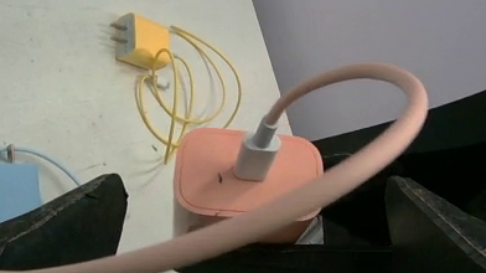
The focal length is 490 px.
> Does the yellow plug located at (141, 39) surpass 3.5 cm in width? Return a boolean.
True
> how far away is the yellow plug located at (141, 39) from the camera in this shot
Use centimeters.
43.6 cm.
